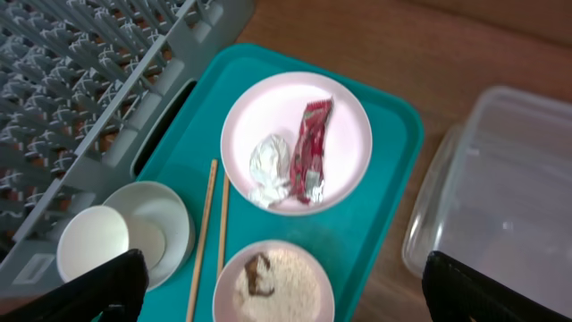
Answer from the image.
> how far is the white plate seen at (266, 111) in front of gripper along the direction its pointing
(in centimetres) No need to be exact. Leave out the unit.
30
> what's the forward distance to the red wrapper from the fingertips along the tool axis
(in centimetres) No need to be exact. Leave out the unit.
24
> Sideways move to line up with the red wrapper, please. (in centimetres) No need to be exact. Leave out the unit. Count right as positive.
3
> Is the gripper pointing at the white plate seen at (266, 111) tightly enough, meaning within 2 cm?
no
